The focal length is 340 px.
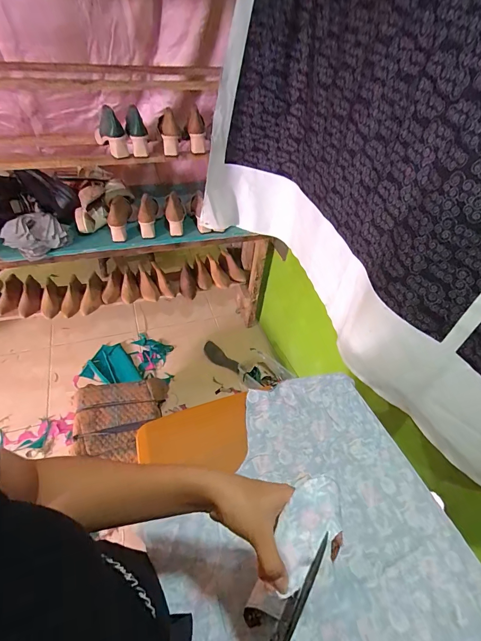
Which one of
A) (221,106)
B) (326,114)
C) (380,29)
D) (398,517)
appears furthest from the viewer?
(221,106)

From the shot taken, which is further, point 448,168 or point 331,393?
point 331,393

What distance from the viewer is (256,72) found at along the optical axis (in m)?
1.050

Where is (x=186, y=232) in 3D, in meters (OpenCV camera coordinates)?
(-0.203, -0.328, 1.257)

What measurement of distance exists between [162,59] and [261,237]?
29.22 inches

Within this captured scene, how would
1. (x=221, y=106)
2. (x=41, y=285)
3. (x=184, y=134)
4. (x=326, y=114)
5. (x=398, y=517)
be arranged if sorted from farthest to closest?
(x=41, y=285) > (x=184, y=134) > (x=221, y=106) > (x=326, y=114) > (x=398, y=517)

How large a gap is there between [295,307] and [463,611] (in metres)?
1.204

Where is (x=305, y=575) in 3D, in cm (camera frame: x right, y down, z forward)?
(5.9, 23.2, 30.6)

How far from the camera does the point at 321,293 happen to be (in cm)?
110.3

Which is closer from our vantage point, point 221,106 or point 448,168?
point 448,168

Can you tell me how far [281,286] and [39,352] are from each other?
119.9 cm

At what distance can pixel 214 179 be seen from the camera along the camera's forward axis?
127.5 cm

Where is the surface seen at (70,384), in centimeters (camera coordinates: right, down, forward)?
(-76.5, 28.8, 151.4)

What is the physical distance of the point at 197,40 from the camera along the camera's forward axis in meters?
1.253

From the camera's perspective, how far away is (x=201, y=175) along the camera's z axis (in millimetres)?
1394

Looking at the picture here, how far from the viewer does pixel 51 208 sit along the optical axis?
4.172 feet

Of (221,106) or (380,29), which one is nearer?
(380,29)

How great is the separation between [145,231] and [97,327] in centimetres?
74.8

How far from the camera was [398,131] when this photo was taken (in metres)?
0.704

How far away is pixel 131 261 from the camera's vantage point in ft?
6.822

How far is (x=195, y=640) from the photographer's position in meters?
0.418

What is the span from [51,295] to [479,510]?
1679mm

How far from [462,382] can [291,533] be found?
51.8cm
